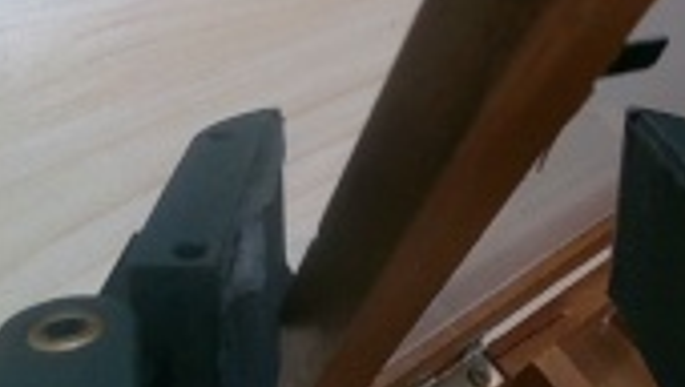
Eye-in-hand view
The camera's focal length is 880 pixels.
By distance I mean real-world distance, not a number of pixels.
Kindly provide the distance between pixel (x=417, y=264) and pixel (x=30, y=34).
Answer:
20.3 cm.
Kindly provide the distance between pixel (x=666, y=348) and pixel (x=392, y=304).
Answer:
2.8 cm.
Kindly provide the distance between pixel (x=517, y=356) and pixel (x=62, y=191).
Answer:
12.3 cm.
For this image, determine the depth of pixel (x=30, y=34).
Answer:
25.4 cm.
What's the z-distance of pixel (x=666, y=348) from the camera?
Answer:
8.9 cm.
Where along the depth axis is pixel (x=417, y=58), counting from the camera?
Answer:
6.7 cm.
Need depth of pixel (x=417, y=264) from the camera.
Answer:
8.4 cm.
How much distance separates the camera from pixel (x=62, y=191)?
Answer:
22.7 cm.
